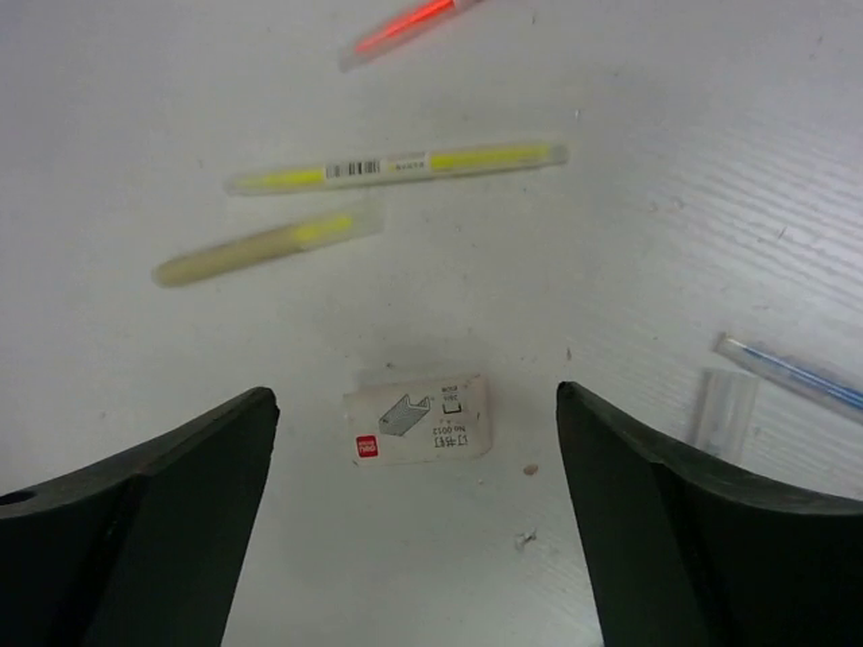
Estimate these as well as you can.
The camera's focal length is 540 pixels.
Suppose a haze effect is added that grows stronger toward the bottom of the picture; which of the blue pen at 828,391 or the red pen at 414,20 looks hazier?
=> the blue pen
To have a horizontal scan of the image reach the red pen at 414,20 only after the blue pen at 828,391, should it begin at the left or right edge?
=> right
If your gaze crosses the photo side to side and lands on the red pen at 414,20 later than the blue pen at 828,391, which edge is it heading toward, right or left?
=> left
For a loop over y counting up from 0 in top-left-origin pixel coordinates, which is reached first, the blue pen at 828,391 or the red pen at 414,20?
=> the red pen
